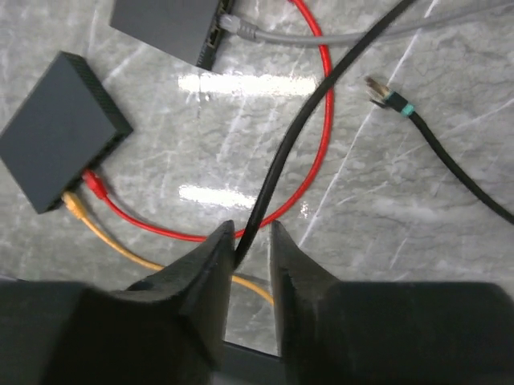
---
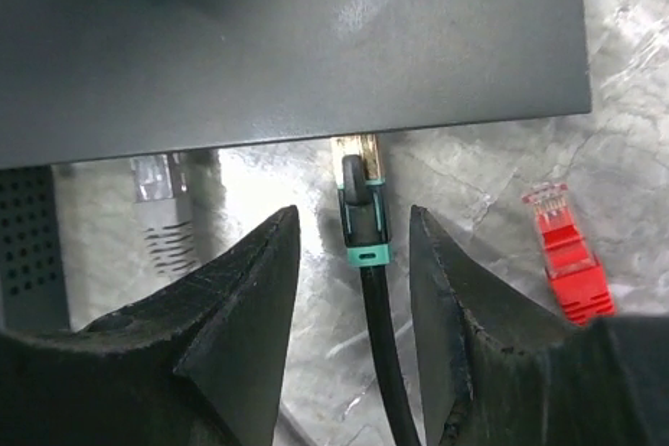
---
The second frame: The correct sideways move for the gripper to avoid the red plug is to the left.
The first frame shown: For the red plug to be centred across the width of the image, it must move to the right.
